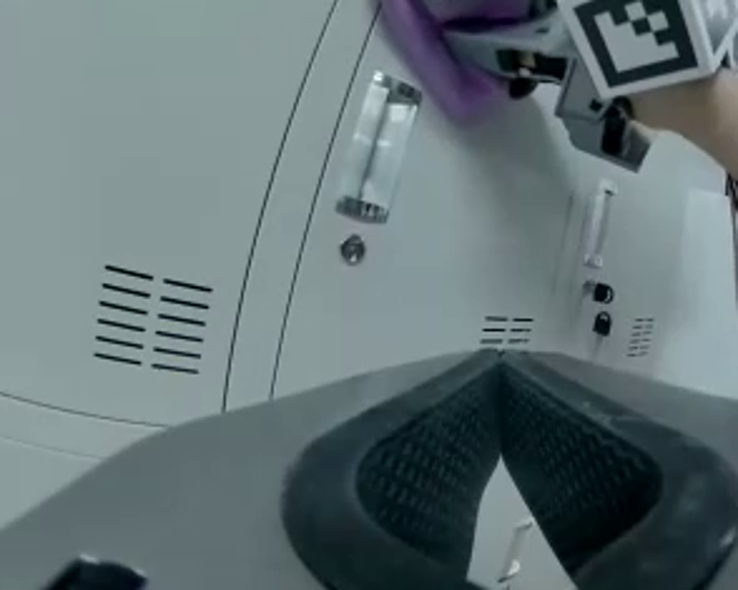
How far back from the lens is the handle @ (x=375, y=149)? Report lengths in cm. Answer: That's 26.3 cm.
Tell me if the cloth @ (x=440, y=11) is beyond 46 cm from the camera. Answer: no
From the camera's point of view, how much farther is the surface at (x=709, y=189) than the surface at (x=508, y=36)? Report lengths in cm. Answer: Approximately 32.8 cm.
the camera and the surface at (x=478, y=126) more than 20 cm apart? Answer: yes
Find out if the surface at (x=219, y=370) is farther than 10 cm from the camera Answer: yes
